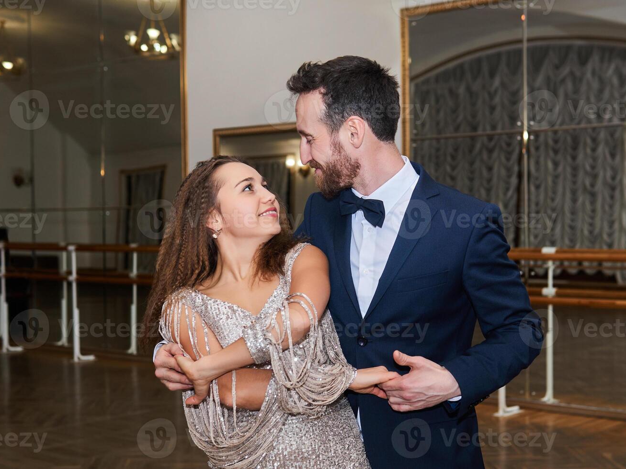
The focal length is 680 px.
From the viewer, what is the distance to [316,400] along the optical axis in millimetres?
1561

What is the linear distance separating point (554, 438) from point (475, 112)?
2.45 metres

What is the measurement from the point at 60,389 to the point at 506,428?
138 inches

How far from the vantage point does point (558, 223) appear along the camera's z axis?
496 cm

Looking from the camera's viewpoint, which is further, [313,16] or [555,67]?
[313,16]

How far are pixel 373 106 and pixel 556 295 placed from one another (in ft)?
12.0

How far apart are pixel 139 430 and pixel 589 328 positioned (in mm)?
3282

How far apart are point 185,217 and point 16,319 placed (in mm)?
6953

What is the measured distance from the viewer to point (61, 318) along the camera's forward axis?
7.58m

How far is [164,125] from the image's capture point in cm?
682

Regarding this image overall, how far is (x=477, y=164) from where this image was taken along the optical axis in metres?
5.24

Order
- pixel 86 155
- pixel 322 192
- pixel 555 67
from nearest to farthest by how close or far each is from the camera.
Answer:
1. pixel 322 192
2. pixel 555 67
3. pixel 86 155

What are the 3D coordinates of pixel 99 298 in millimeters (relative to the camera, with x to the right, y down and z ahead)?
(-2246, 679, 7209)

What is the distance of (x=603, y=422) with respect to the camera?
4.46 meters

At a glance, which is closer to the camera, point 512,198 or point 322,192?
point 322,192

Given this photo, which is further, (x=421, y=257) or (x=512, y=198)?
(x=512, y=198)

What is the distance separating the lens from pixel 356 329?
1.71 m

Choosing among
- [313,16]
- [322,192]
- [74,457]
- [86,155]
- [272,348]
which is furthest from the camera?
[86,155]

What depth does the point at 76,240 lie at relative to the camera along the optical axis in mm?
7437

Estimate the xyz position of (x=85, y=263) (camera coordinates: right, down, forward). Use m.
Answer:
(-2.45, 0.32, 7.37)

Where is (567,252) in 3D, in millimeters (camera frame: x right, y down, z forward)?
(1737, 122, 4642)

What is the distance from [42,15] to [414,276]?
7.20 metres

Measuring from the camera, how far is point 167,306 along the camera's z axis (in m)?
1.70
